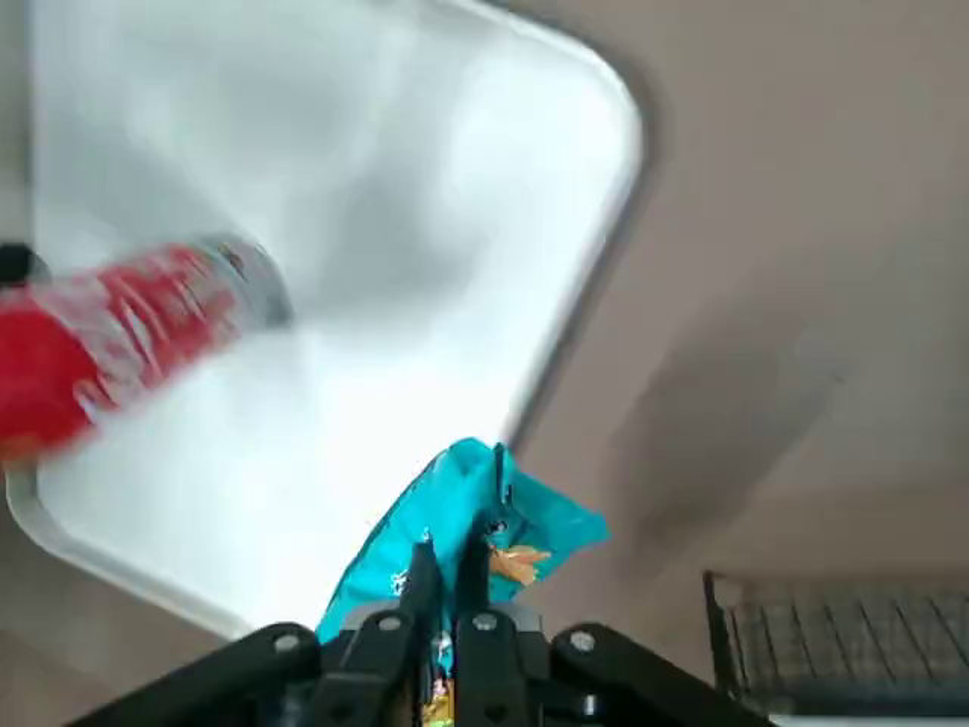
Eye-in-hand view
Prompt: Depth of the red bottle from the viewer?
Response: 191 millimetres

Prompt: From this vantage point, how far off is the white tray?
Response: 246 millimetres

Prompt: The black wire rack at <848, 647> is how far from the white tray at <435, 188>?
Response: 280 millimetres

